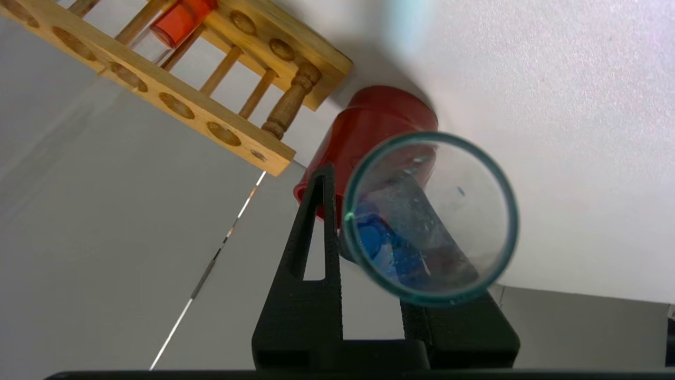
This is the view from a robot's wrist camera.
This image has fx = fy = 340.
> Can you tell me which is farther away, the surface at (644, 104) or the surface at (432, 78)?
The surface at (432, 78)
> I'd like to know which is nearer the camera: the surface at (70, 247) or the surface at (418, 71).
The surface at (418, 71)
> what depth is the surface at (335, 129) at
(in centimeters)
About 23.4 cm
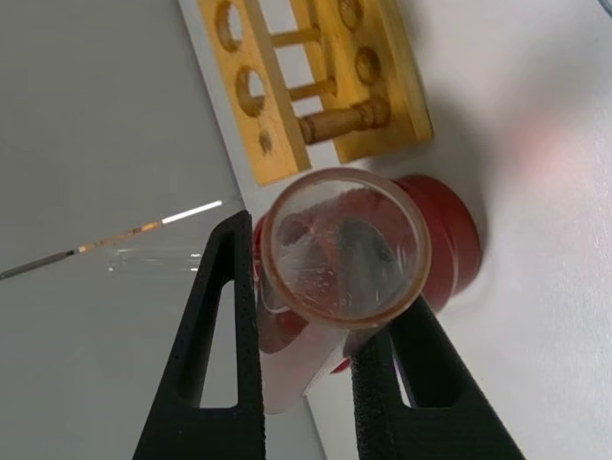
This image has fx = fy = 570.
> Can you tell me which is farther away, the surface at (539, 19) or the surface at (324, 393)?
The surface at (324, 393)
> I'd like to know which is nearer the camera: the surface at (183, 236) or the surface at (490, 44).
The surface at (490, 44)
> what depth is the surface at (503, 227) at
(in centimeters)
About 28.0 cm
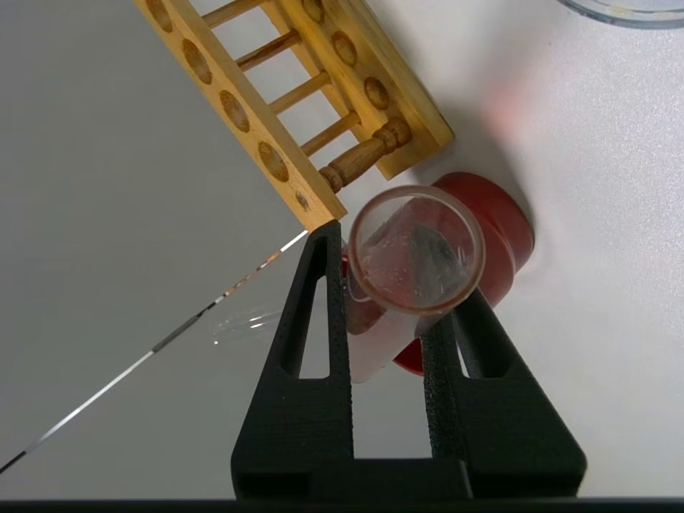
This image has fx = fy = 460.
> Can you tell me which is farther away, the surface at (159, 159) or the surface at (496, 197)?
The surface at (159, 159)
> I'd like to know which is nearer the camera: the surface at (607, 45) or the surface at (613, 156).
The surface at (607, 45)
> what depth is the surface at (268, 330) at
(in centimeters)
About 41.7 cm
